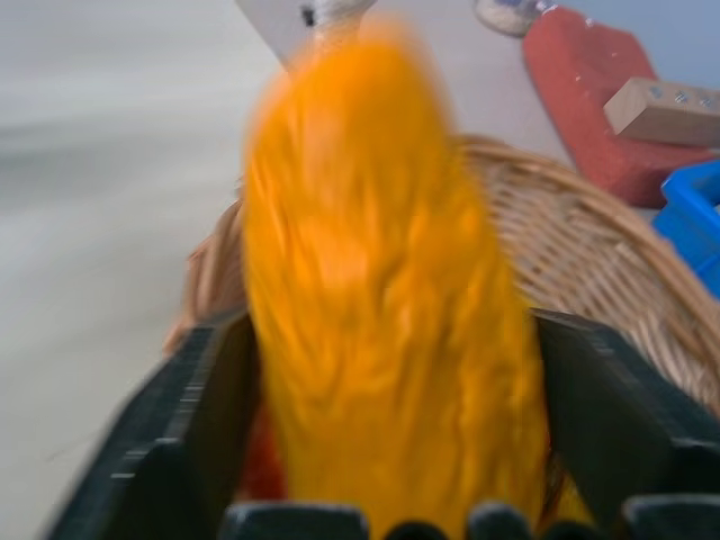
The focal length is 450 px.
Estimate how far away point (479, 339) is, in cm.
7.6
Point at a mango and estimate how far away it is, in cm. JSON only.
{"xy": [383, 291], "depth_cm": 7.4}
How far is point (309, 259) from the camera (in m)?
0.08
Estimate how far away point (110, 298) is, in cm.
22.6
